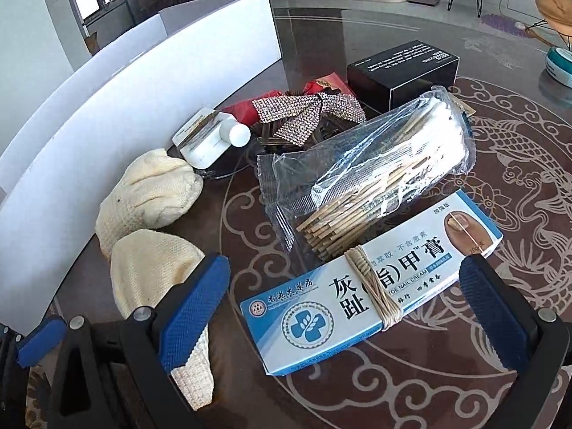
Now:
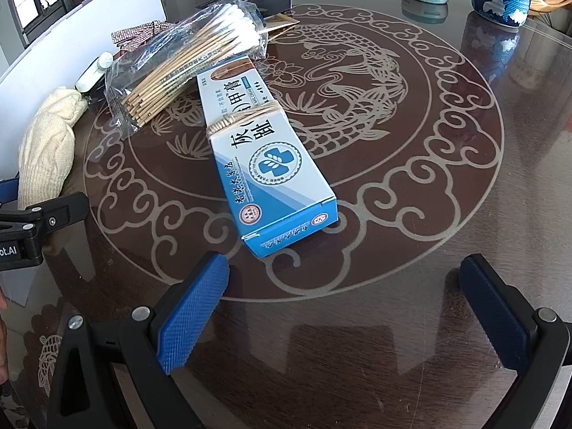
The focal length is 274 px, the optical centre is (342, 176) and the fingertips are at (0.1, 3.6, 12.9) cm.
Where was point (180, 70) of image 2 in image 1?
[387, 196]
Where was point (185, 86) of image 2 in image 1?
[391, 213]
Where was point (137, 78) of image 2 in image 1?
[323, 198]
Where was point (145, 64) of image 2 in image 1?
[337, 182]
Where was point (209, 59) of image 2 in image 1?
[420, 180]
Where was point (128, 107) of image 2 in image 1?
[309, 237]
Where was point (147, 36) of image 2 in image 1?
[314, 119]
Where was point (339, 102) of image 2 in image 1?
[553, 256]
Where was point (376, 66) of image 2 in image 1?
[569, 202]
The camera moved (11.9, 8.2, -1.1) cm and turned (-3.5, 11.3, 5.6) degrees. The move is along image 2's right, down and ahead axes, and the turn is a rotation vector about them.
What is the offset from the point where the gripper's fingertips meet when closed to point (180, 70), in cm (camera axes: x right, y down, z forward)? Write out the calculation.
Match in image 1: (387, 196)
Lens distortion: too large to triangulate
Depth ≈ 17.1 cm
Right of the camera ≈ -12.4 cm
Down from the camera ≈ -8.0 cm
Offset = (right, down, depth) − fingertips = (-12.4, -8.0, 17.1) − (0.1, 3.6, 12.9) = (-12.5, -11.6, 4.2) cm
Would the fingertips close on that exact spot? no
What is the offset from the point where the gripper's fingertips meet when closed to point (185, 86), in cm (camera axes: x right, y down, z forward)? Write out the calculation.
Match in image 1: (391, 213)
Lens distortion: too large to triangulate
Depth ≈ 18.3 cm
Right of the camera ≈ -12.5 cm
Down from the camera ≈ -7.1 cm
Offset = (right, down, depth) − fingertips = (-12.5, -7.1, 18.3) − (0.1, 3.6, 12.9) = (-12.6, -10.7, 5.4) cm
Would the fingertips close on that exact spot? no
